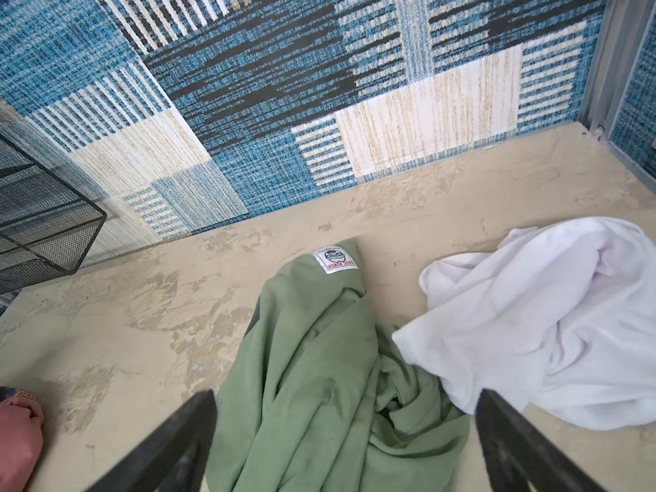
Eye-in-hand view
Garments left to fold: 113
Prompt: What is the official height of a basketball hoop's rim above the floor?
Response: 10 feet (about 3.05 m)

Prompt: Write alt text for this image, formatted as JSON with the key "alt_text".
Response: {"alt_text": "Crumpled green and white cloths on a scuffed beige surface in front of a patterned blue and white backdrop"}

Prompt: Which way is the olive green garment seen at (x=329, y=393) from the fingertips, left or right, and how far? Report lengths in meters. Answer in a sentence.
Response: My estimate is 0.010 meters left.

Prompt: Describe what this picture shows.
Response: A crumpled green fabric item with a small label and a crumpled white cloth lie on a worn beige surface, with a blue, white and dark patterned backdrop behind them and a black mesh basket at the left.

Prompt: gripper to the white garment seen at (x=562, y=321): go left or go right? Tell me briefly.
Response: Right, I think.

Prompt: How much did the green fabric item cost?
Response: Can't tell from the photo.

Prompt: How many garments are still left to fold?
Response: 113 garments

